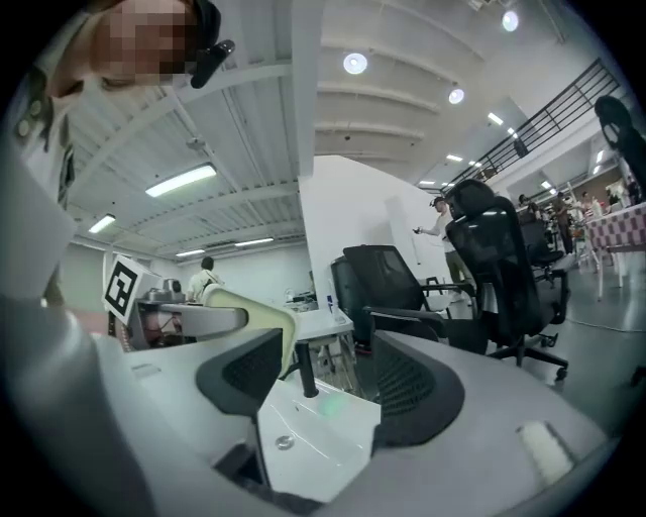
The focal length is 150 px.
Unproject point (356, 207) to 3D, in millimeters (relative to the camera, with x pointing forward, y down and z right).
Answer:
(2622, -868, 558)

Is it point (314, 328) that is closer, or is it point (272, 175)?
point (314, 328)

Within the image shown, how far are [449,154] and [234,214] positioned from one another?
25.312 ft

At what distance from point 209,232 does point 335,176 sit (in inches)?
147.15

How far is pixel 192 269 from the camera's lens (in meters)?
4.193

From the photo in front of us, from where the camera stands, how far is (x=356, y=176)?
295.5cm

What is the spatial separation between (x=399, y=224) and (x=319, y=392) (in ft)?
7.518

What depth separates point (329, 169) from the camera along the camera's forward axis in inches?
111.42

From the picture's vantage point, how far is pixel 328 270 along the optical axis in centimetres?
193.3

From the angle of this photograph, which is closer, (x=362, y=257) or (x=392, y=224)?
(x=362, y=257)

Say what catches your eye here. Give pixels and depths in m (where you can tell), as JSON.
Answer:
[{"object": "black faucet", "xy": [303, 366], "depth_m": 0.373}, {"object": "held dish", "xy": [258, 321], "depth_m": 0.164}, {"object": "sink", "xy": [313, 439]}]

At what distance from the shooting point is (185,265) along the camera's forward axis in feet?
13.615

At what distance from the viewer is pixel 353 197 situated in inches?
105.60

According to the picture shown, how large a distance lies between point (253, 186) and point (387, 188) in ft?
8.819

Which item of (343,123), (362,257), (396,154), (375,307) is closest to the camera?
(375,307)

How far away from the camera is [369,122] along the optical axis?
13.771 feet

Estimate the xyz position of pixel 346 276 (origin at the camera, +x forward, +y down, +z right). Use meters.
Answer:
(1.560, 0.210, 0.219)

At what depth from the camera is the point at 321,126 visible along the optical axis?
4164mm
